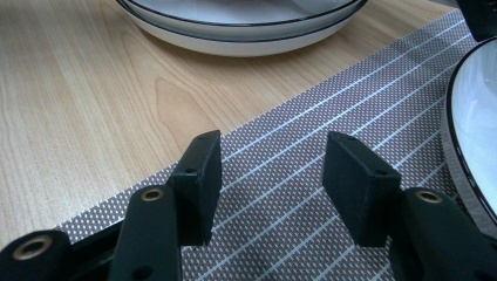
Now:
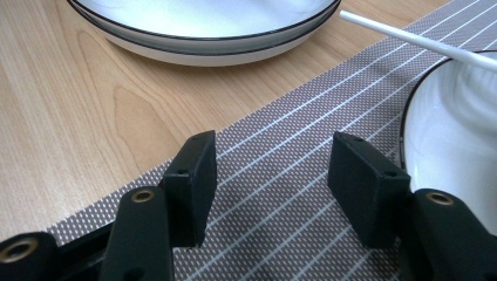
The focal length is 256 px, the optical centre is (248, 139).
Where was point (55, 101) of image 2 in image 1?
[103, 92]
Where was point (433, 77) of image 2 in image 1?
[475, 57]
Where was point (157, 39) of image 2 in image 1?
[200, 27]
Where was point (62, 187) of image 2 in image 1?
[111, 167]
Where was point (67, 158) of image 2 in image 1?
[115, 142]
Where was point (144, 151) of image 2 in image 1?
[186, 135]
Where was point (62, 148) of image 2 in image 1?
[110, 132]
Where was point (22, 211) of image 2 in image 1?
[77, 187]
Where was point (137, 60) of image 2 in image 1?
[176, 55]
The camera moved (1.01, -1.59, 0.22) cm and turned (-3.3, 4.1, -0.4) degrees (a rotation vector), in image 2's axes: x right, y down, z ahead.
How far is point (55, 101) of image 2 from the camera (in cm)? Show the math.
Same point in image 1: (103, 92)
Lens distortion: small
With the camera's turn undone = (103, 92) rotated by (3.3, -4.1, 0.4) degrees = (76, 73)
Parallax in y = 73 − 101 = -28 px
Pixels from centre = 73 − 139 = -66 px
Depth = (focal length × move down − pixels from centre × move ahead) ÷ parallax = (256 × (-1.59) − (-66) × 0.22) ÷ (-28) = (-407.04 − (-14.52)) ÷ (-28) = -392.52 ÷ (-28) = 14.0 cm
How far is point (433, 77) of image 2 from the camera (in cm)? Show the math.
Same point in image 1: (475, 57)
Lens distortion: small
With the camera's turn undone = (475, 57) rotated by (3.3, -4.1, 0.4) degrees = (449, 47)
Parallax in y = 47 − 77 = -30 px
Pixels from centre = 47 − 139 = -92 px
Depth = (focal length × move down − pixels from centre × move ahead) ÷ parallax = (256 × (-1.59) − (-92) × 0.22) ÷ (-30) = (-407.04 − (-20.24)) ÷ (-30) = -386.8 ÷ (-30) = 12.9 cm
